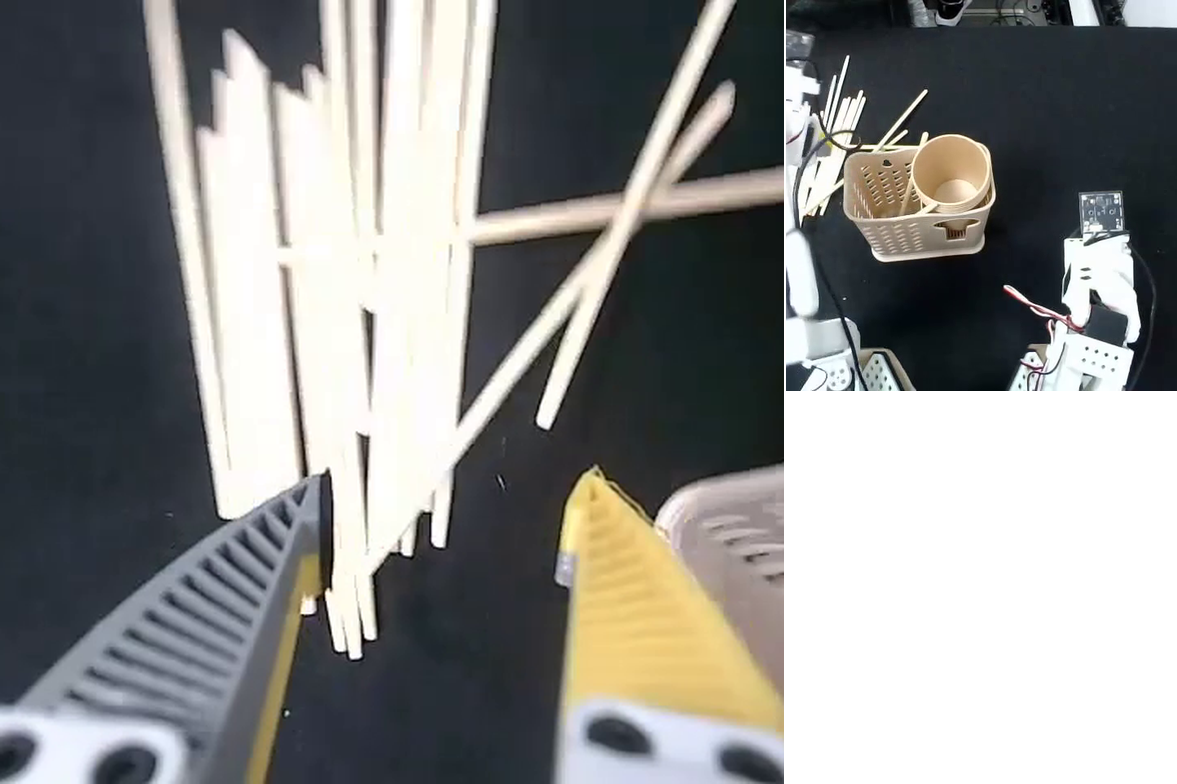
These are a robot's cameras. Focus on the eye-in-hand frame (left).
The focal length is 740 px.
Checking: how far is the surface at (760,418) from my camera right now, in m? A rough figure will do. 0.23m
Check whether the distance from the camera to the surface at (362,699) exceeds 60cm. no
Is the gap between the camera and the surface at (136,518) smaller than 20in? yes
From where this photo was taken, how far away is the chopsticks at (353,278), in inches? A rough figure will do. 10in
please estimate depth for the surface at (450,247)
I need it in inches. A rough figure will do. 10in
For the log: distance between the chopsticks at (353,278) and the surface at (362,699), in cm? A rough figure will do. 14cm
